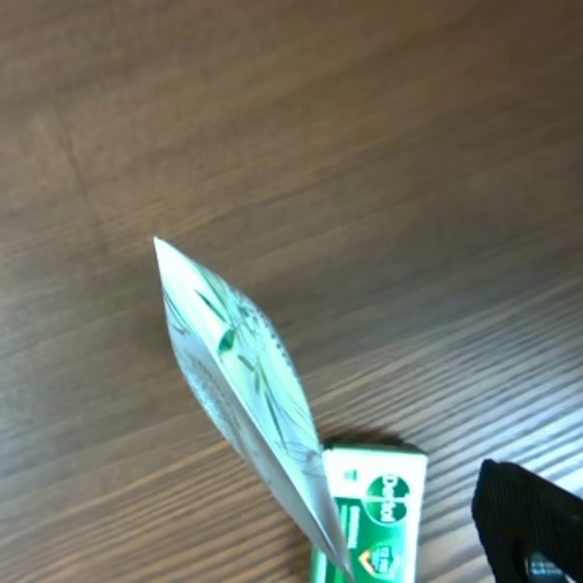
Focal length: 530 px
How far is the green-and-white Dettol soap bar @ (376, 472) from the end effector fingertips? Distance is 21.4 centimetres.
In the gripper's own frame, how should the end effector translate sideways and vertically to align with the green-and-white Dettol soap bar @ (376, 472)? The gripper should go 7.5 centimetres to the right and 13.7 centimetres down.
